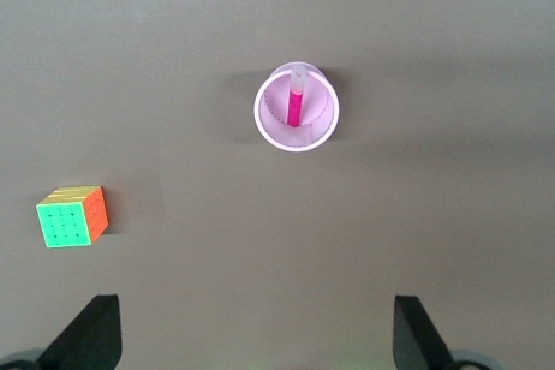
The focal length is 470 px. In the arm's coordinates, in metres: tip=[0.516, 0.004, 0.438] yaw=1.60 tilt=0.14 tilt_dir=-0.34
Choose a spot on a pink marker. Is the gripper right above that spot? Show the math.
Pink marker: at (298, 73)
Spot straight below the gripper: (295, 124)
Error right in the picture ≈ 0.008 m
Error up in the picture ≈ 0.068 m
Picture right, in the arm's axes = (cos(yaw), sin(yaw)) = (cos(1.60), sin(1.60)) = (-0.029, 1.000)
Picture up, in the arm's axes = (-sin(yaw), cos(yaw)) = (-1.000, -0.029)
Move = error right · picture right + error up · picture up = 0.008 · (-0.029, 1.000) + 0.068 · (-1.000, -0.029) = (-0.068, 0.006) m
New position = tip + move = (0.516, 0.004) + (-0.068, 0.006) = (0.448, 0.010) m
Length of the move = √((-0.068)² + 0.006²) = 0.068 m
Lined up (within 0.02 m)? 0.068 ≥ 0.02, so no
